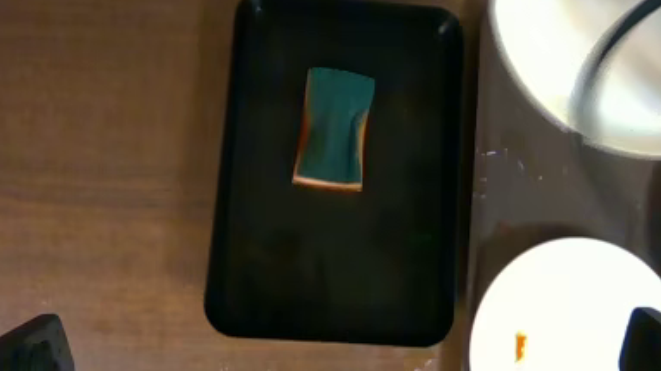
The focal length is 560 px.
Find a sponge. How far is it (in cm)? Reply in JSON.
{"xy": [335, 132], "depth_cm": 45.0}
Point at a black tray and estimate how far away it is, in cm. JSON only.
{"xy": [264, 266], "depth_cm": 45.3}
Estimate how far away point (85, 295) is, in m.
0.433
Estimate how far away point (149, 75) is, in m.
0.470
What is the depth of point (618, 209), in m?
0.498
